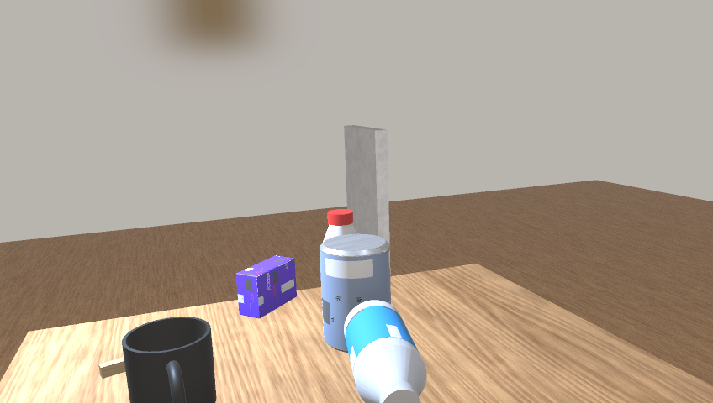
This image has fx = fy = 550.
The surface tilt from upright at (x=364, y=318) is 64 degrees.
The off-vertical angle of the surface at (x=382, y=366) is 50 degrees.
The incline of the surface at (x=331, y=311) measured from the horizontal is 90 degrees.
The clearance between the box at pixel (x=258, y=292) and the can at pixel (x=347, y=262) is 97mm.
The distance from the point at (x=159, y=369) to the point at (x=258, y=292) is 224mm.
